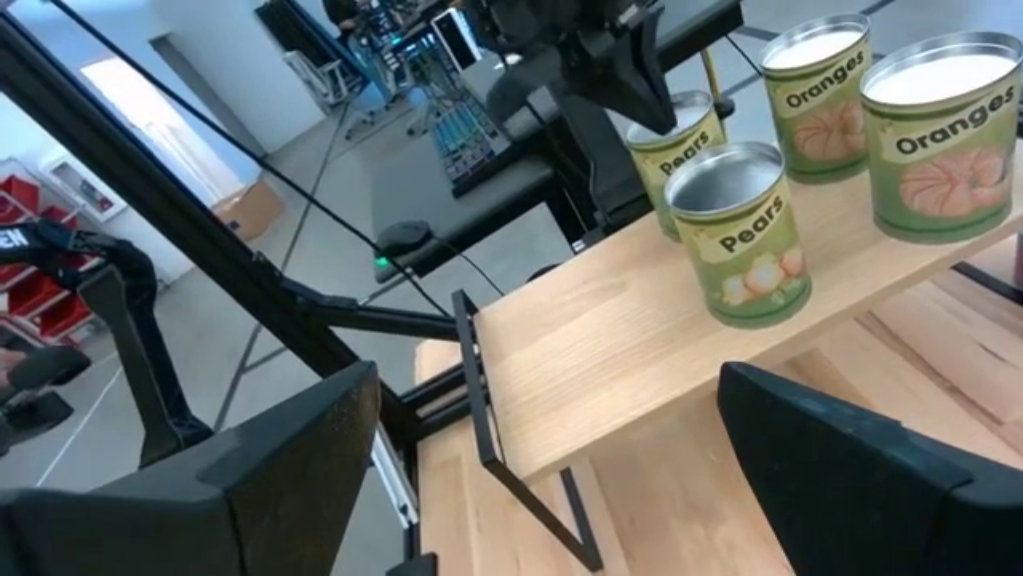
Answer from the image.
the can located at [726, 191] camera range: 29.3 centimetres.
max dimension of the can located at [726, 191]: 11.6 centimetres.
